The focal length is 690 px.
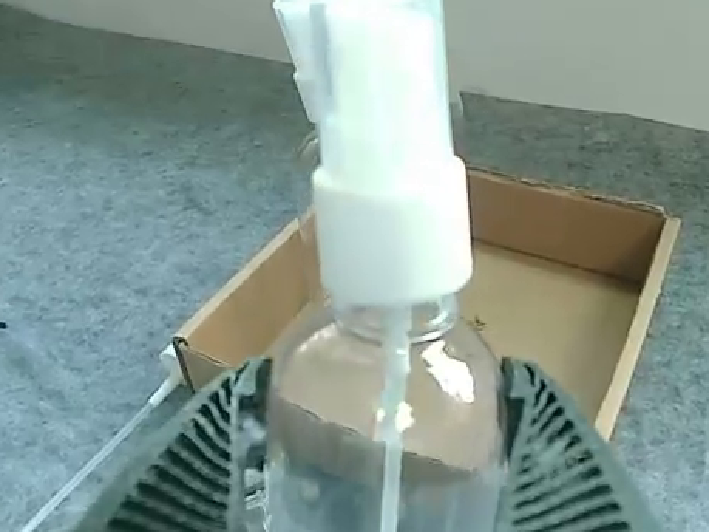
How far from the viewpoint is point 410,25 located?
0.093 meters

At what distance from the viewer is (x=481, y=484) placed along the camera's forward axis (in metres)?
0.110

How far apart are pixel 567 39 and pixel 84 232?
0.313m

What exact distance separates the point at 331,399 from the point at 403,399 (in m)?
0.012

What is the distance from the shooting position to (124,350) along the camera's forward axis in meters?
0.317

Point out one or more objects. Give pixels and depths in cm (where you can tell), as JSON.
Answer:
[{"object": "clear glass bottle", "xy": [385, 460]}, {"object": "cardboard box", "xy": [567, 235], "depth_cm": 32.2}]

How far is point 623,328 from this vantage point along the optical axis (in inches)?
11.73

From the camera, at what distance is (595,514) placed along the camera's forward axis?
86 millimetres

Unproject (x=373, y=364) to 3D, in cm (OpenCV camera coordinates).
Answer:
(0.3, 1.5, 11.0)

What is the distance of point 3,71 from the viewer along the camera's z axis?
1.875 feet

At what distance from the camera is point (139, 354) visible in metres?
0.314

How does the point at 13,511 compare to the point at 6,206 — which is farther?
the point at 6,206

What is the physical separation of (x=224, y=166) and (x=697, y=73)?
29.5cm

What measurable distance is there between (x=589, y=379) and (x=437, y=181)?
20.5 centimetres

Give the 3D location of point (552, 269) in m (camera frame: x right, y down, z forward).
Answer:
(0.096, 0.002, 0.331)

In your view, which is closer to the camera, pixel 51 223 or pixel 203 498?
pixel 203 498

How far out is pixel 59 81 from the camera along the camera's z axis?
549mm

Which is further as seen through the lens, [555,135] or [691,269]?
[555,135]
